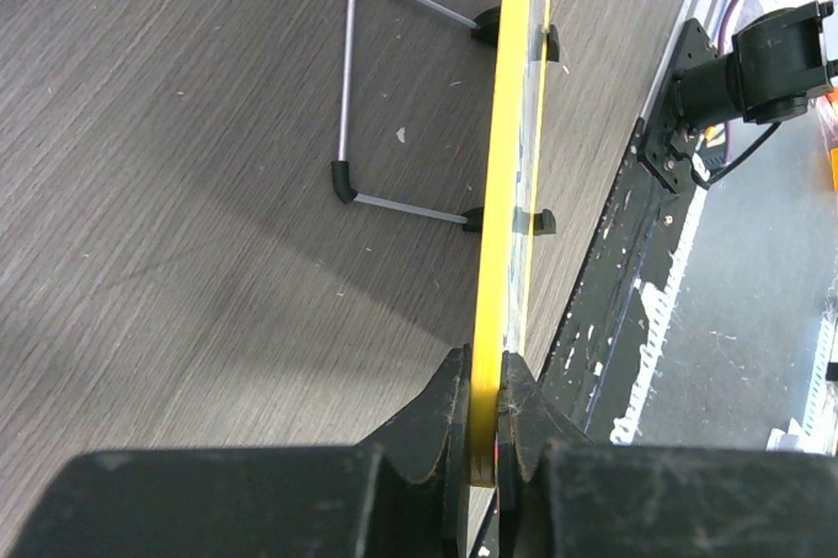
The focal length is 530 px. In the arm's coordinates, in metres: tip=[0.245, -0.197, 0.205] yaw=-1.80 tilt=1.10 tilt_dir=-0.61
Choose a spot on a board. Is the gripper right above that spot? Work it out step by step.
Board: at (505, 264)
Where the gripper would land: (283, 354)
Gap right in the picture ≈ -0.016 m, after correcting for the viewing angle (in raw pixels, the point is right of the landing spot)
Gap up in the picture ≈ 0.022 m
Picture right, in the arm's axes = (cos(yaw), sin(yaw)) = (cos(-1.80), sin(-1.80)) = (-0.227, -0.974)
Picture up, in the arm's axes = (-sin(yaw), cos(yaw)) = (0.974, -0.227)
Move = gap right × picture right + gap up × picture up = -0.016 × (-0.227, -0.974) + 0.022 × (0.974, -0.227) = (0.025, 0.011) m
Target = tip + move = (0.245, -0.197) + (0.025, 0.011) = (0.270, -0.186) m
Length of the move = √(0.025² + 0.011²) = 0.027 m
Lined up (within 0.02 m)? 0.027 ≥ 0.02, so no
